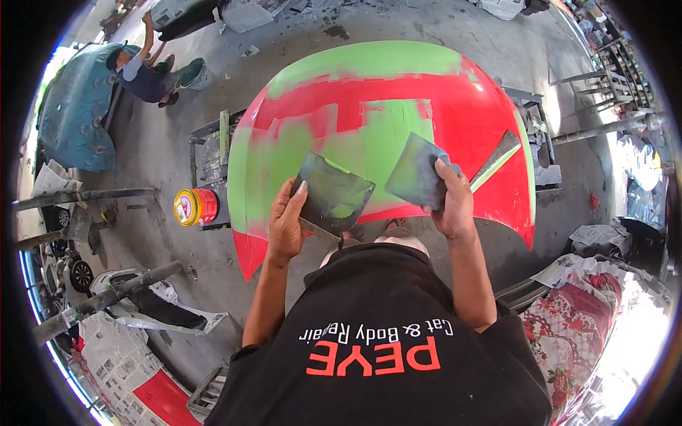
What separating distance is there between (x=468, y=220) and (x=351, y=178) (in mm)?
199

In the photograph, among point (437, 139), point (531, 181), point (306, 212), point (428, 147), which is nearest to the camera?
point (428, 147)

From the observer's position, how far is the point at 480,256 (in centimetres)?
33.7

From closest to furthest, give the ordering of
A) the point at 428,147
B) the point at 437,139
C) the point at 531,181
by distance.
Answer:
the point at 428,147 < the point at 437,139 < the point at 531,181

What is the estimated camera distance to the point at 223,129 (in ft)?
2.559

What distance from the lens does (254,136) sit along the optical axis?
2.246 feet

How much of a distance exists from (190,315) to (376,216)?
181.6 centimetres

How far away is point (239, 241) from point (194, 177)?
0.439 meters

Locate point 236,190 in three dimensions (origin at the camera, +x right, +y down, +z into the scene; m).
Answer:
(-0.424, -0.103, 0.757)

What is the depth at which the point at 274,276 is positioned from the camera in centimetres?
34.7

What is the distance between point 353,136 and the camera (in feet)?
2.108

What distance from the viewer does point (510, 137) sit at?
0.623 metres

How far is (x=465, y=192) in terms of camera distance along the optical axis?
11.89 inches

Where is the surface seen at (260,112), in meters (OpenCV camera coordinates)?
(-0.305, -0.368, 0.663)

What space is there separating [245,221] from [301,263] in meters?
0.805

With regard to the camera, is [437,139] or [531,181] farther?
[531,181]

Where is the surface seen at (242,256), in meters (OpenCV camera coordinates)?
(-0.434, 0.162, 0.824)

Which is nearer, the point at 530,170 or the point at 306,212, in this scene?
the point at 306,212

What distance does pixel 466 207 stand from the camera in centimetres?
30.4

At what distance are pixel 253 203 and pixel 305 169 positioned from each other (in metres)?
0.496

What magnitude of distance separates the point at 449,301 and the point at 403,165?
276 mm

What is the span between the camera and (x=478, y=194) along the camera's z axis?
3.704 feet

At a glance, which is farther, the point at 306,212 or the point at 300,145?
the point at 300,145
